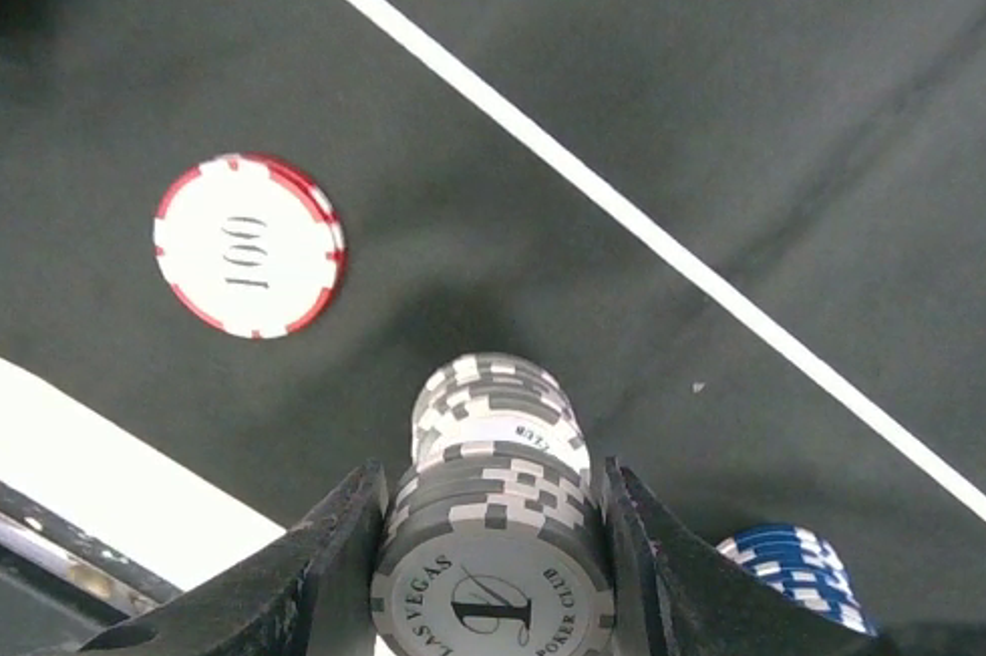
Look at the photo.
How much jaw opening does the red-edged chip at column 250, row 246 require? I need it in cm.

4.0

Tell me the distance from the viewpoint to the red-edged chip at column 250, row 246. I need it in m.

0.173

